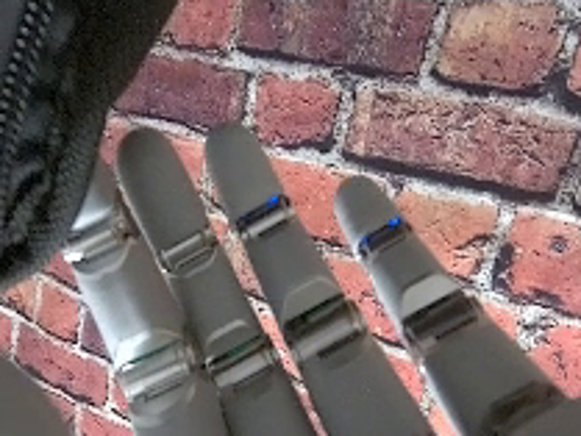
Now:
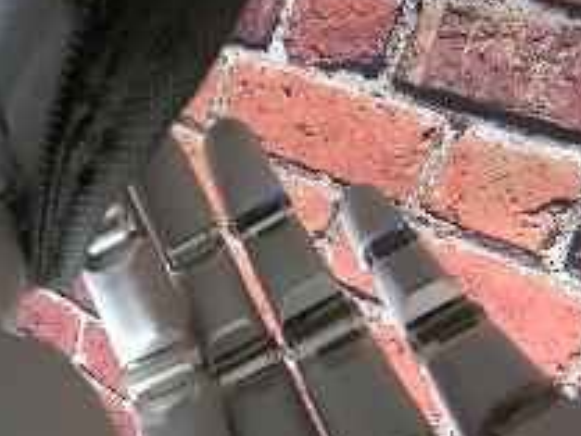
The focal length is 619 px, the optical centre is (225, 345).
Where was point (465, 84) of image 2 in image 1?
[398, 152]
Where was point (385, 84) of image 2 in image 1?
[336, 157]
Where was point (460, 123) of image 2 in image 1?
[398, 182]
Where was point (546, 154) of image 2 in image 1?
[465, 201]
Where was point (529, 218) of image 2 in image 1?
[459, 251]
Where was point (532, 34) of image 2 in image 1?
[442, 110]
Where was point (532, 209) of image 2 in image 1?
[460, 245]
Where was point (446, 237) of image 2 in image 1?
hidden
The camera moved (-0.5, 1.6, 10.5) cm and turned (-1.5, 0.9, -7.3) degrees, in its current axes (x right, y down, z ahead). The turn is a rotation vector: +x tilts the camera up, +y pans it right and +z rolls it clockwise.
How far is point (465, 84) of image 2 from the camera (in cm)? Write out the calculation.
In image 1: (398, 152)
Lens distortion: small, but non-square pixels can throw off triangulation
Estimated depth ≈ 41.7 cm
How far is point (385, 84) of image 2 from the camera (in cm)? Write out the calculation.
In image 1: (336, 157)
Lens distortion: small, but non-square pixels can throw off triangulation
Estimated depth ≈ 44.9 cm
